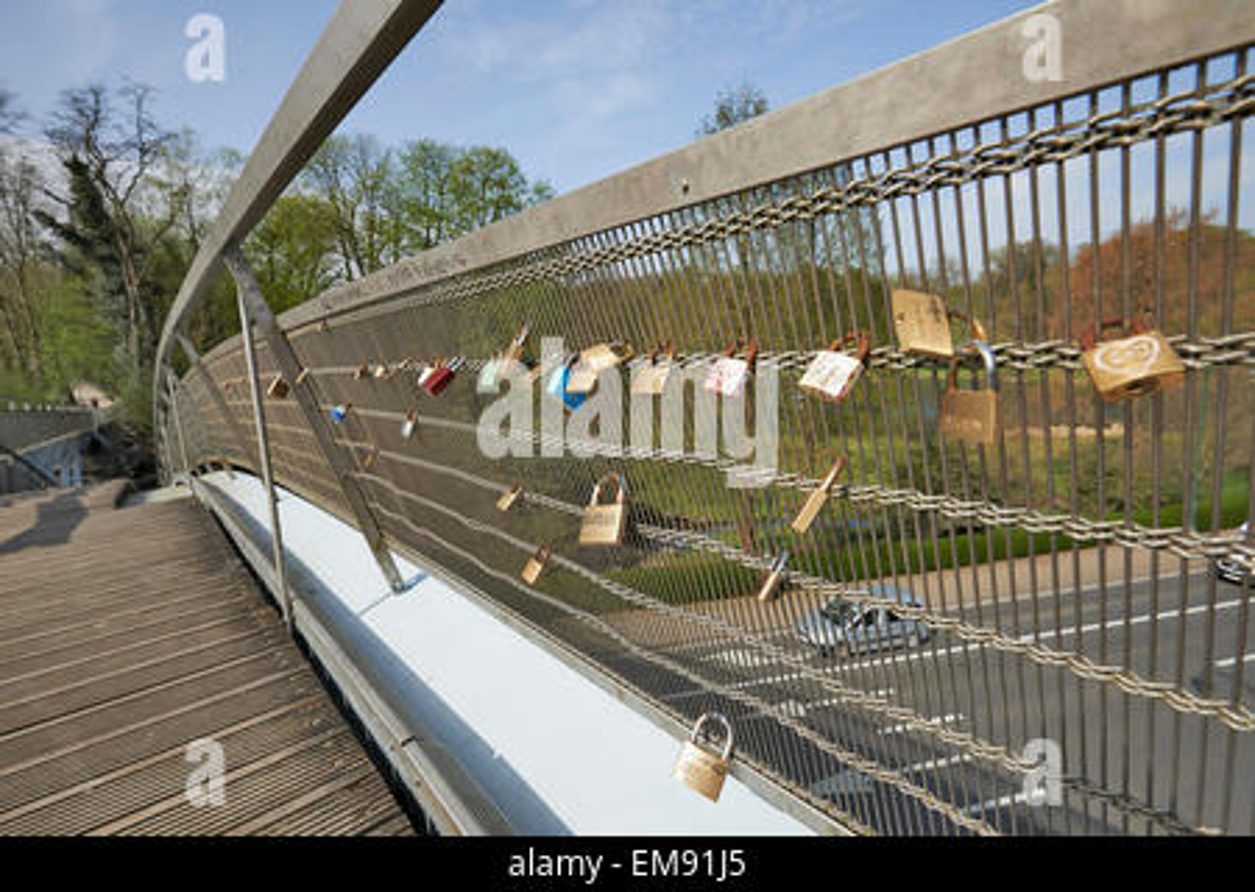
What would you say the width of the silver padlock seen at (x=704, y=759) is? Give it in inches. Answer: Roughly 1.5 inches.
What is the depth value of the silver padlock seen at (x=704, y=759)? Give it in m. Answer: Roughly 0.672 meters.
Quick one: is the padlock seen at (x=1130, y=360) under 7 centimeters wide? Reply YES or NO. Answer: YES.
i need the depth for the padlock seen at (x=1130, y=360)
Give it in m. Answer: Roughly 0.409 meters.
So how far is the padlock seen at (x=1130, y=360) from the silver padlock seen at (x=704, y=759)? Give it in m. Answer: Roughly 0.423 meters.
